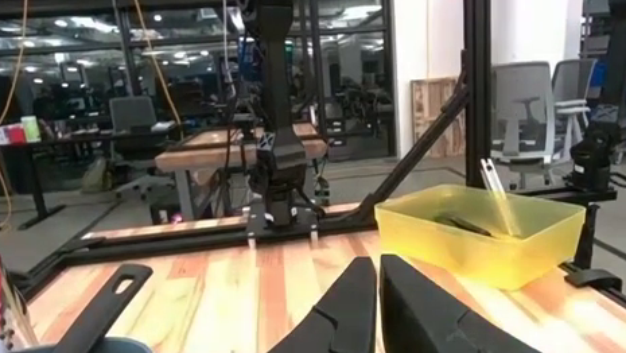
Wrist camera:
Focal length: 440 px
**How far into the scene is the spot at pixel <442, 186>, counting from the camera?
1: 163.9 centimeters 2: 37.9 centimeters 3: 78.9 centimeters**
3

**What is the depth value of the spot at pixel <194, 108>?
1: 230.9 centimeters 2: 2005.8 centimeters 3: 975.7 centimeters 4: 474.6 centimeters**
4

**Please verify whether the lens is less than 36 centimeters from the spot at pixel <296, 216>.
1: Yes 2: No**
2

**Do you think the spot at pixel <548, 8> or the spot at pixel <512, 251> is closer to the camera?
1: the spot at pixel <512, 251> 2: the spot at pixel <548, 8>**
1

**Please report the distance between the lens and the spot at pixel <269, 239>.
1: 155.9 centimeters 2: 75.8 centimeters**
2

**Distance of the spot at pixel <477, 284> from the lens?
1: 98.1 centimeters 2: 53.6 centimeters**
2

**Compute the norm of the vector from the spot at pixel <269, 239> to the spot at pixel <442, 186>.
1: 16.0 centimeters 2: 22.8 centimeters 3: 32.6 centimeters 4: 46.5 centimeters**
3

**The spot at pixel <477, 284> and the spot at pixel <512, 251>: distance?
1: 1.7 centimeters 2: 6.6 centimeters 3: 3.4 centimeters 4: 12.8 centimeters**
2

